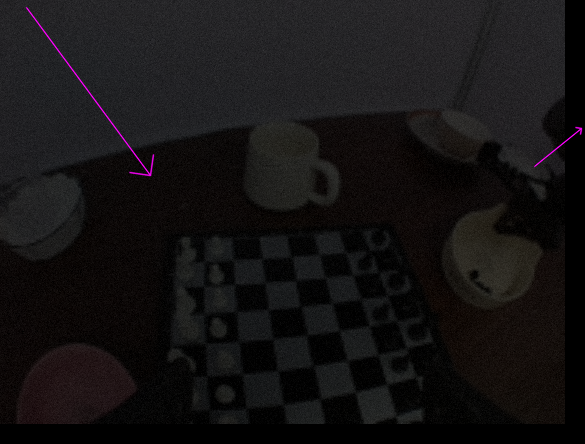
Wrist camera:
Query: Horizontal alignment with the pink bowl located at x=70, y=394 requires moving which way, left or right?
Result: Left.
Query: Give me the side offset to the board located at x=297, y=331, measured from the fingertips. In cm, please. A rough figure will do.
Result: Left 1 cm.
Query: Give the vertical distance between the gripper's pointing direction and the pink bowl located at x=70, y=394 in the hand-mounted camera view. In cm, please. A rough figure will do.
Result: Down 15 cm.
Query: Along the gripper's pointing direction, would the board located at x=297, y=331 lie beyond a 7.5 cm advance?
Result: Yep.
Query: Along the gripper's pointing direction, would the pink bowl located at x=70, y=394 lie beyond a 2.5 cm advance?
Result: Yep.
